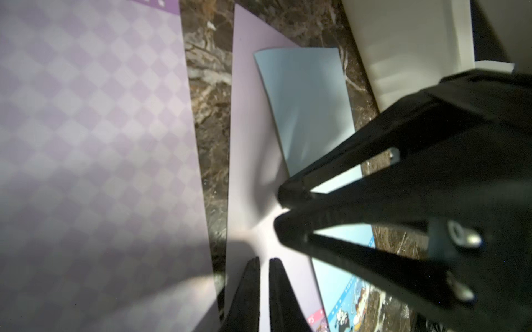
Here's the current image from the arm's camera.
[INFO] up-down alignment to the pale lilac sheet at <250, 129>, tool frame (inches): up: 2
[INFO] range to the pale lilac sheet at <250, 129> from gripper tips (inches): 3
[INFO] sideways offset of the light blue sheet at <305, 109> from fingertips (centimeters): right: 3
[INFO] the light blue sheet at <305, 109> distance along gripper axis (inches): 3
